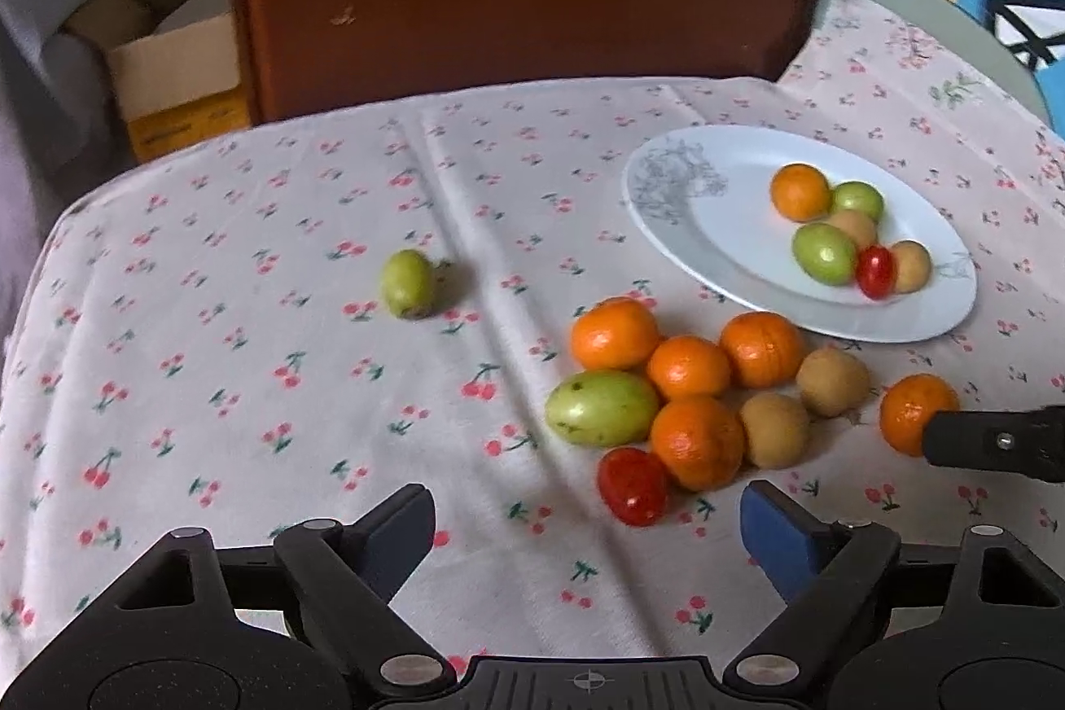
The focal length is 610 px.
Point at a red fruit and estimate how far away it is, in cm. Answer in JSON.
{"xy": [633, 479], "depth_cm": 18.2}
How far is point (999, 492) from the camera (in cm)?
20.5
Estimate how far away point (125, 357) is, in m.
0.210
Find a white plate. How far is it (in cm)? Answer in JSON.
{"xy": [696, 186], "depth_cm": 33.8}
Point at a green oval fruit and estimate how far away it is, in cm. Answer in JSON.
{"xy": [606, 409], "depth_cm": 19.8}
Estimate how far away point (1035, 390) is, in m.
0.249
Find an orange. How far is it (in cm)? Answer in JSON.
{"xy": [696, 436], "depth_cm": 18.8}
